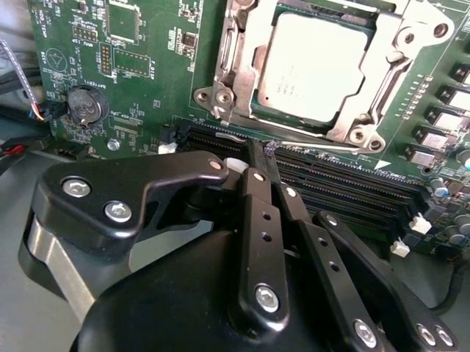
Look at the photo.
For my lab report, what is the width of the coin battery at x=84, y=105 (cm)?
2.3 centimetres.
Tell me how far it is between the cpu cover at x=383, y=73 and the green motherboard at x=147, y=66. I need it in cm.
11.4 centimetres.
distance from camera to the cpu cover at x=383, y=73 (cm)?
12.6 centimetres.
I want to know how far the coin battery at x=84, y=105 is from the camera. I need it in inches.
6.5 inches.
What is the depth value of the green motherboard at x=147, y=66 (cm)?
15.1 centimetres.
